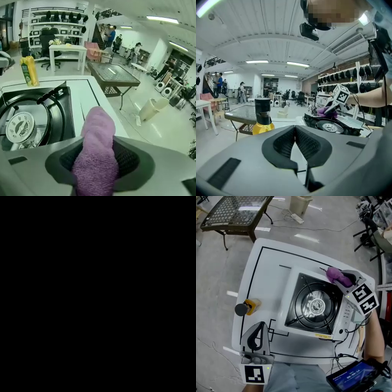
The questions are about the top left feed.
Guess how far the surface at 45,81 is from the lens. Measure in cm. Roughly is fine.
34 cm.
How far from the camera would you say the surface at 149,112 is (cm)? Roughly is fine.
114 cm.
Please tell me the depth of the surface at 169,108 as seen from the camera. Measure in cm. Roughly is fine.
193 cm.
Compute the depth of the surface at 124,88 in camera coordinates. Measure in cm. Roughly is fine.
202 cm.
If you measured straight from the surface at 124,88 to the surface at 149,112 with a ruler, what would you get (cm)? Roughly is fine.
104 cm.
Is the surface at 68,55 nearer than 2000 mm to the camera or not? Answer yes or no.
No.
